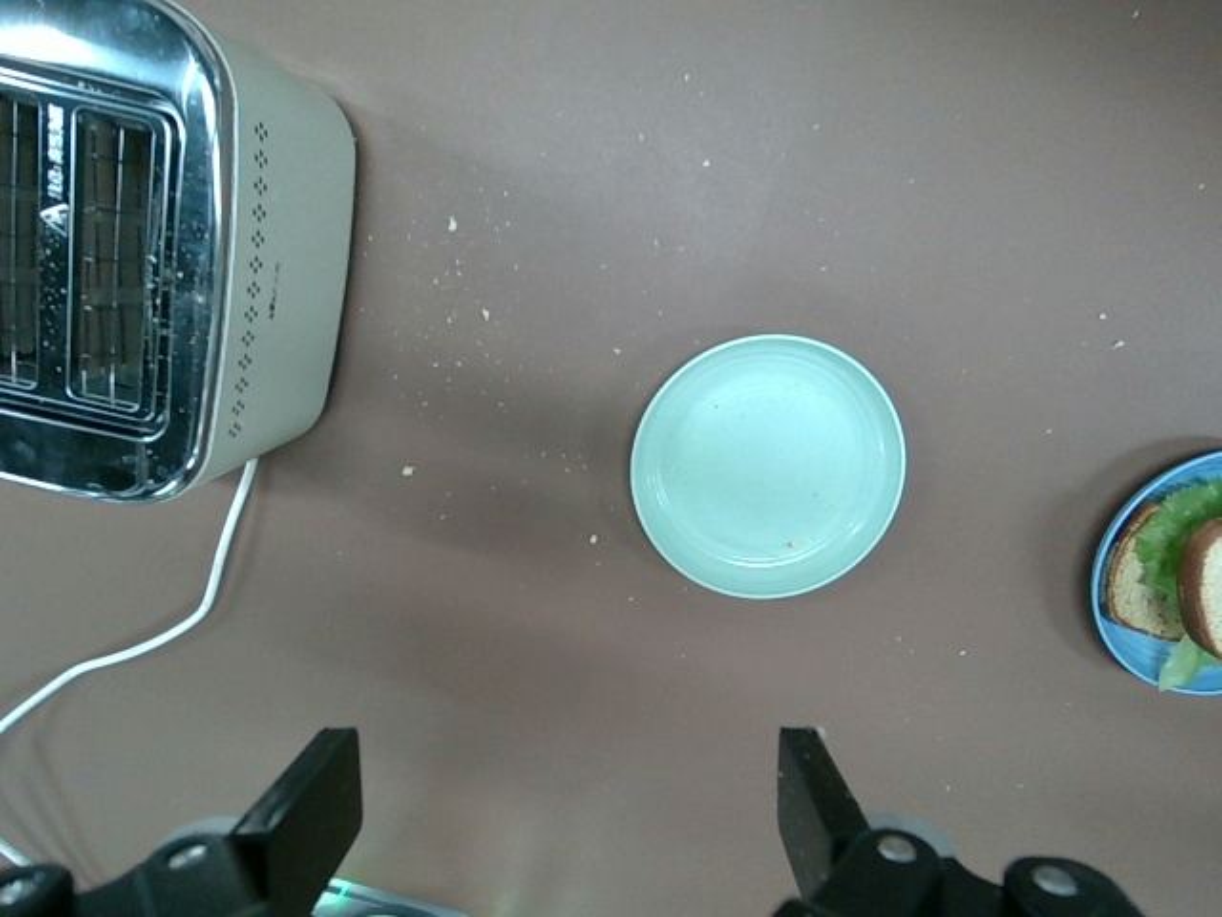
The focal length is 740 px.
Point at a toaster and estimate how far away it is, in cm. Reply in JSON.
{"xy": [180, 172], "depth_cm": 34.0}
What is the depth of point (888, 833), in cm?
10.9
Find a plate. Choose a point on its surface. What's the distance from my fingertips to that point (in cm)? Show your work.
Where the fingertips would meet: pixel (570, 746), depth: about 16.4 cm
Plate: pixel (770, 459), depth: about 55.2 cm
Ahead = object depth - fingertip depth = 55.2 - 16.4 = 38.8 cm
Right of the fingertips: about 12.4 cm
Down from the fingertips: about -6.8 cm
Distance = sqrt(ahead^2 + right^2 + down^2) = sqrt(38.8^2 + 12.4^2 + (-6.8)^2) = 41.3 cm
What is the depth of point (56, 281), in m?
0.356
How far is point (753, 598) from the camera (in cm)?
58.7
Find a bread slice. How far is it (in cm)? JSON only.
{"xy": [1135, 606], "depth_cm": 55.8}
